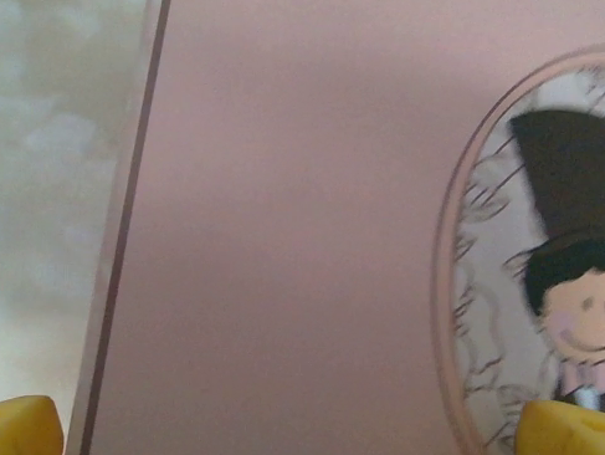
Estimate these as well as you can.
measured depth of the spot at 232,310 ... 0.084 meters
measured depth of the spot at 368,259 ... 0.093 meters
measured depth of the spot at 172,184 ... 0.084 meters
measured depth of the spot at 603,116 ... 0.112 meters
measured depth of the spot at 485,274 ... 0.099 meters
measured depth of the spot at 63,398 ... 0.148 meters
